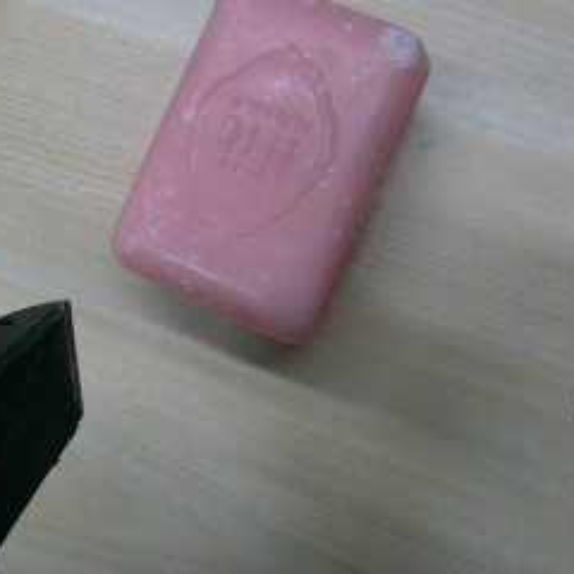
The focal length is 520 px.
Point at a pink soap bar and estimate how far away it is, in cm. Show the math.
Position in the image: (252, 197)
Edges: (170, 107), (372, 199)
Apparent span = √((372 - 170)² + (199 - 107)²) = 222 px
Real span ≈ 5.1 cm
Distance = focal length · real span / apparent span = 520 · 5.1 / 222 = 11.9 cm
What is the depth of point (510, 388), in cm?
13.3
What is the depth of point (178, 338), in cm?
14.5
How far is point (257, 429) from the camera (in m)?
0.141
